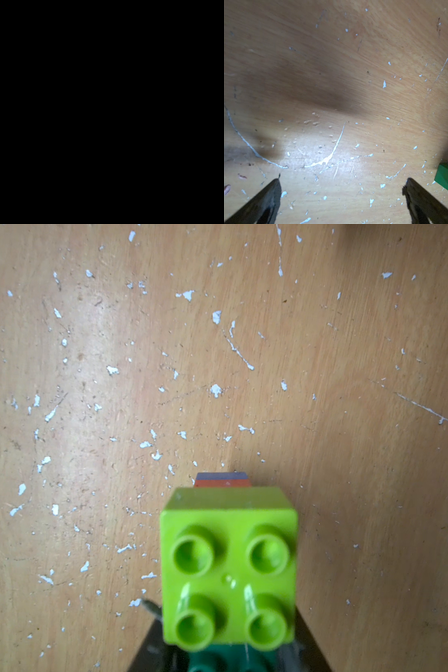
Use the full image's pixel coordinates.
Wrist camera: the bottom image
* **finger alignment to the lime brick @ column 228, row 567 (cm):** 0.2 right, then 3.8 up
